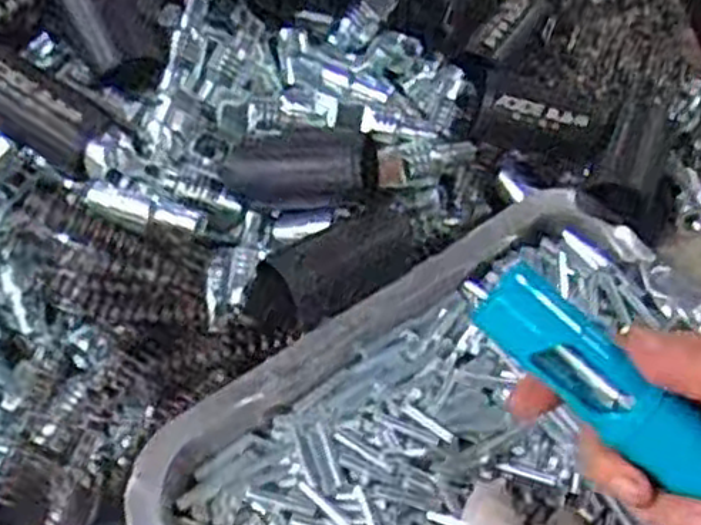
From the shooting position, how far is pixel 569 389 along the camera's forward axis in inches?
13.50

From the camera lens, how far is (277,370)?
40.6cm

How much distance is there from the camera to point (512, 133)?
1.559 ft

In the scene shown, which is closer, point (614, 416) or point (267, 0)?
point (614, 416)

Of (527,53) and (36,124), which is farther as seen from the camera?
(527,53)

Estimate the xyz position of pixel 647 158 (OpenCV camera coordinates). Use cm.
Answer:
(15.5, -5.4, 49.5)

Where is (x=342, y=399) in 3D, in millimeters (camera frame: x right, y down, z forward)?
(-3, 57, 404)

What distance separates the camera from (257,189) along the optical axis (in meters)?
0.443

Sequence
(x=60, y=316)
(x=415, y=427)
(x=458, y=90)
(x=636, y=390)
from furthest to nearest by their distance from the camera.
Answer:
1. (x=458, y=90)
2. (x=60, y=316)
3. (x=415, y=427)
4. (x=636, y=390)

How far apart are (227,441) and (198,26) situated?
21.8 centimetres

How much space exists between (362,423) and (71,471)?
0.397 ft

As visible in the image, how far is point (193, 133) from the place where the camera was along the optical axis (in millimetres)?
457

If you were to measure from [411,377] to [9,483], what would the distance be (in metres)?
0.169

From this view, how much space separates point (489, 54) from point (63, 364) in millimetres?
264

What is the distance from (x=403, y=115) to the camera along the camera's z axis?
472mm

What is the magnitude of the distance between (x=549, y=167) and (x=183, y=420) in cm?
23.1

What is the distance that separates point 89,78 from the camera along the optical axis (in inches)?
18.63

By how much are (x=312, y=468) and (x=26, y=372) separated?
0.443 ft

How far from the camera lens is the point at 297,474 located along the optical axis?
38.9 centimetres

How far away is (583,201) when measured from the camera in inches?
17.83

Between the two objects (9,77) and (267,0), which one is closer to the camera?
(9,77)

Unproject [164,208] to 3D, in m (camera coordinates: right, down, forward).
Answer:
(-0.083, -0.024, 0.441)

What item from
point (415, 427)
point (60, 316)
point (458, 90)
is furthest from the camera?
point (458, 90)
